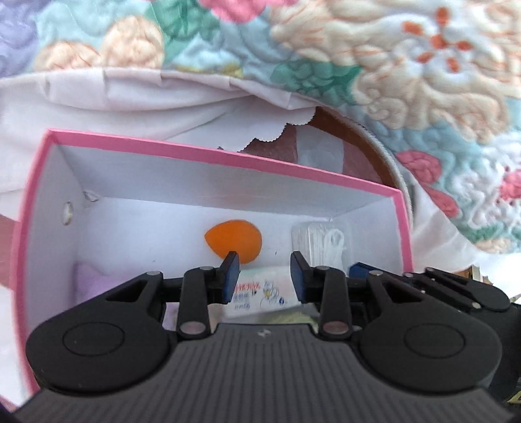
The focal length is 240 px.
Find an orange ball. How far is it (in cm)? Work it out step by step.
Position in the image: (241, 237)
Edge pixels: (206, 232), (261, 246)
Apparent span = √((261 − 206)² + (246 − 232)²) = 57 px
Actual span ≈ 5.4 cm
Distance = focal length × actual span / apparent span = 240 × 5.4 / 57 = 22.7 cm
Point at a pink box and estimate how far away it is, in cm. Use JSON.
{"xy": [158, 194], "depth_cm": 19.9}
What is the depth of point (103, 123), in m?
0.17
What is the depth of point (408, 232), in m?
0.20
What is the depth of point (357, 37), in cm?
10.1
